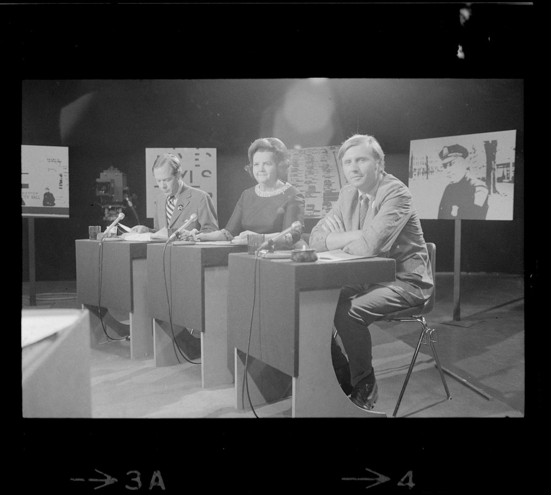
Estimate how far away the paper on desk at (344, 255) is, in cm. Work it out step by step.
Opposite edges: (318, 259), (371, 255)
Physical size parallel to the image plane ≈ 26.2 cm
Size in pixels = √((371 - 318)² + (259 - 255)²) = 53 px
Focal length ≈ 440 px
Depth = focal length × physical size / size in pixels = 440 × 26.2 / 53 = 217.5 cm
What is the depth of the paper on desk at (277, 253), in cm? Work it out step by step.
Opposite edges: (258, 254), (291, 254)
Physical size parallel to the image plane ≈ 16.2 cm
Size in pixels = 291 - 258 = 33 px
Depth = focal length × physical size / size in pixels = 440 × 16.2 / 33 = 216.0 cm
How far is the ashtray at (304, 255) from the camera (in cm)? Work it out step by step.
Opposite edges: (291, 256), (317, 256)
Physical size parallel to the image plane ≈ 12.3 cm
Size in pixels = 317 - 291 = 26 px
Depth = focal length × physical size / size in pixels = 440 × 12.3 / 26 = 208.2 cm
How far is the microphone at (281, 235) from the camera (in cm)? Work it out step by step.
Opposite edges: (258, 251), (301, 224)
Physical size parallel to the image plane ≈ 26.2 cm
Size in pixels = √((301 - 258)² + (251 - 224)²) = 51 px
Depth = focal length × physical size / size in pixels = 440 × 26.2 / 51 = 226.0 cm
